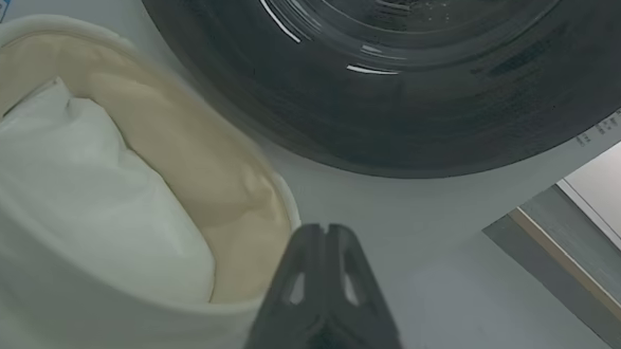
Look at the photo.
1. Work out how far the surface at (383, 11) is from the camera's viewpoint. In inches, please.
about 19.0 inches
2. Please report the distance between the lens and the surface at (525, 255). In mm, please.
about 1314 millimeters
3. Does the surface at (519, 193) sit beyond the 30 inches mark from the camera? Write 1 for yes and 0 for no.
0
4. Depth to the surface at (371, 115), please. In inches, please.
about 19.0 inches
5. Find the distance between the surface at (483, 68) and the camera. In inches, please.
about 17.6 inches
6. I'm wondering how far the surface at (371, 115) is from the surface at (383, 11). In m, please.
about 0.098 meters
